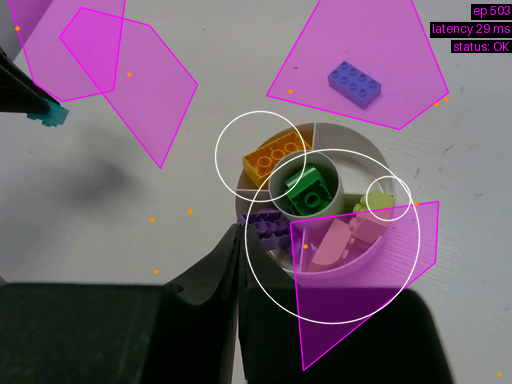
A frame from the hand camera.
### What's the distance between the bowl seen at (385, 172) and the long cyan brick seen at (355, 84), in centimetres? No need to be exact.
~15 cm

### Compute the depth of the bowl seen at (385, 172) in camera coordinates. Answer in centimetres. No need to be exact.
~29 cm

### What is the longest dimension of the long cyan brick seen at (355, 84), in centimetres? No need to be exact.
~7 cm

